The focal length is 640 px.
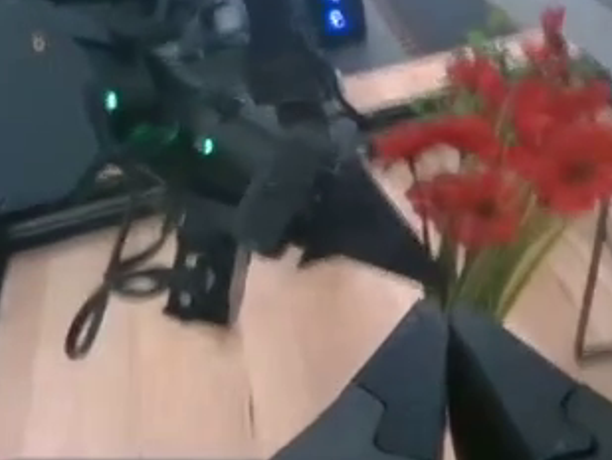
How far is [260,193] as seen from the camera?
256mm

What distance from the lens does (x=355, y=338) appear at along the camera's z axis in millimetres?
560

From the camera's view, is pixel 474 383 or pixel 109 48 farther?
pixel 109 48

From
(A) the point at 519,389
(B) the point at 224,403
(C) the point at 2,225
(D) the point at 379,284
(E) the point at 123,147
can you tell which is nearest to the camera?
(A) the point at 519,389

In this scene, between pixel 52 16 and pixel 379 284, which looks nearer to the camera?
pixel 52 16

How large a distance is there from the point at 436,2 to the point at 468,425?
3026 mm

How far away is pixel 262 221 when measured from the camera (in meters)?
0.257

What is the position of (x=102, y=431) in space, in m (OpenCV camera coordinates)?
(-0.163, 0.163, 0.537)

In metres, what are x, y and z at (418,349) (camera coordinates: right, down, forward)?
(0.015, 0.016, 0.083)

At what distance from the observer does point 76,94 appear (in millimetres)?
247

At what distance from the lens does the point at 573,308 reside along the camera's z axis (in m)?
0.539

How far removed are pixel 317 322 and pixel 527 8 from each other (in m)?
2.593

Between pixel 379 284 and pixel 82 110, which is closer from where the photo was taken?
pixel 82 110

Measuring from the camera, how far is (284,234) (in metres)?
0.261

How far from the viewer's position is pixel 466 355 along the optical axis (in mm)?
84

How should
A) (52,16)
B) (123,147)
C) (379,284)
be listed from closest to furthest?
1. (52,16)
2. (123,147)
3. (379,284)

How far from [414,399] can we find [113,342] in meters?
0.575

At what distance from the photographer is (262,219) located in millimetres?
257

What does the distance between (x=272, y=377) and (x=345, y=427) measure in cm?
49.3

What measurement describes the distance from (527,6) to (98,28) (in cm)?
286.4

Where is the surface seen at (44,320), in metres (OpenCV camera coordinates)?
(-0.250, 0.087, 0.647)

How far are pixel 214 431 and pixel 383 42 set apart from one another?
235.7 centimetres

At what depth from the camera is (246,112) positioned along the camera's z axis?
1.065 feet
